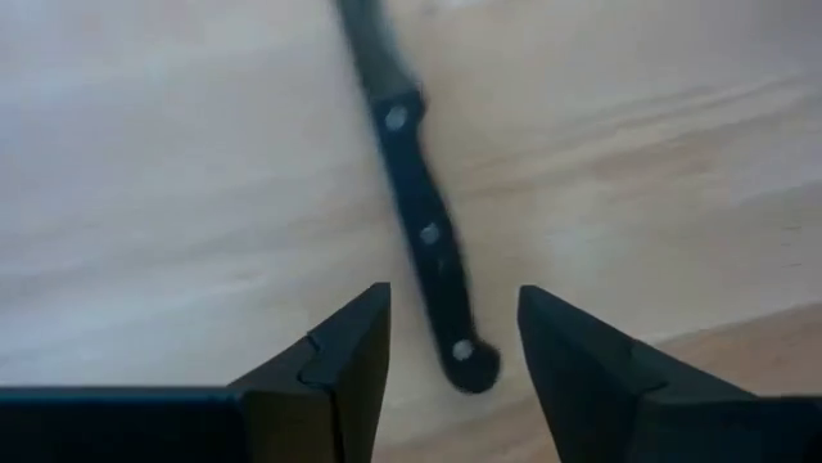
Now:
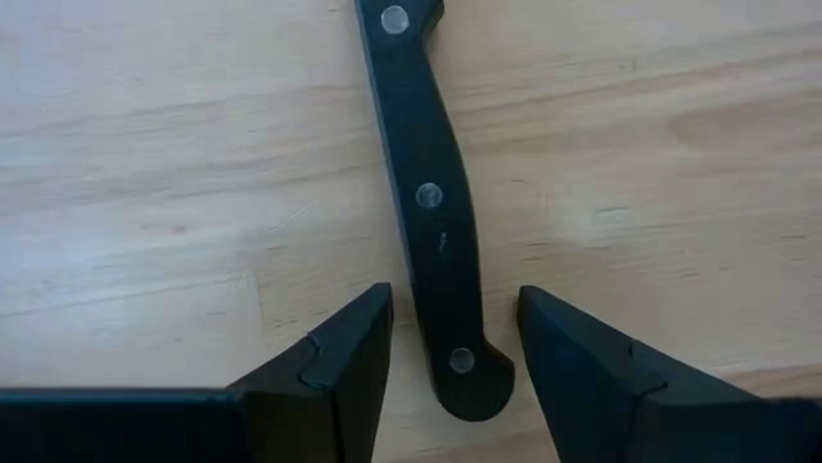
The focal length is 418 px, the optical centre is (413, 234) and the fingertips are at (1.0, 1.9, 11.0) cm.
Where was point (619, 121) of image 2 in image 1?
[556, 169]
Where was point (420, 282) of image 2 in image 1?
[429, 295]
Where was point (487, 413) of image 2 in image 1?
[481, 388]
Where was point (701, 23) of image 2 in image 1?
[600, 101]
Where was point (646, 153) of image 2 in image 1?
[576, 189]
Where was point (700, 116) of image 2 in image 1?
[609, 161]
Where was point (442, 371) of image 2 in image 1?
[449, 357]
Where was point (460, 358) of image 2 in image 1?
[461, 347]
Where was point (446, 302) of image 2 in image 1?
[447, 309]
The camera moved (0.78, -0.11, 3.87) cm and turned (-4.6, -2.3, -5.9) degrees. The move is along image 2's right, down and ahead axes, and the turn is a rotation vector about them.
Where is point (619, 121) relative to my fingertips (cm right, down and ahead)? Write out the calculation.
Same point in image 1: (556, 169)
Lens distortion: small
Corrected for the turn = (556, 169) rotated by (4.6, 2.3, 5.9) degrees = (585, 149)
Disparity in x = 585 − 619 = -34 px
Pixels from centre = 585 − 413 = 172 px
Depth = (focal length × move right − pixels from centre × move ahead) ÷ disparity = (418 × 0.78 − 172 × 3.87) ÷ (-34) = (326.04 − 665.64) ÷ (-34) = -339.6 ÷ (-34) = 10.0 cm
Right of the camera = (x − centre x) × depth ÷ focal length = (619 − 413) × 10.0 ÷ 418 = 4.9 cm
Down from the camera = (y − centre y) × depth ÷ focal length = (121 − 234) × 10.0 ÷ 418 = -2.7 cm
From the fingertips = (right, down, depth) − fingertips = (4.9, -2.7, 10.0) − (1.0, 1.9, 11.0) = (3.9, -4.6, -1.0) cm
Would closing now pinch that exact spot? no
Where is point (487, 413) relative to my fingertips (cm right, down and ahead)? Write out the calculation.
Same point in image 1: (481, 388)
Lens distortion: small
Corrected for the turn = (481, 388) rotated by (4.6, 2.3, 5.9) degrees = (482, 359)
Disparity in y = 359 − 413 = -54 px
Pixels from centre = 359 − 234 = 125 px
Depth = (focal length × move down − pixels from centre × move ahead) ÷ disparity = (418 × (-0.11) − 125 × 3.87) ÷ (-54) = (-45.98 − 483.75) ÷ (-54) = -529.73 ÷ (-54) = 9.8 cm
Right of the camera = (x − centre x) × depth ÷ focal length = (487 − 413) × 9.8 ÷ 418 = 1.7 cm
Down from the camera = (y − centre y) × depth ÷ focal length = (413 − 234) × 9.8 ÷ 418 = 4.2 cm
From the fingertips = (right, down, depth) − fingertips = (1.7, 4.2, 9.8) − (1.0, 1.9, 11.0) = (0.7, 2.3, -1.2) cm
Would closing now pinch that exact spot? maybe
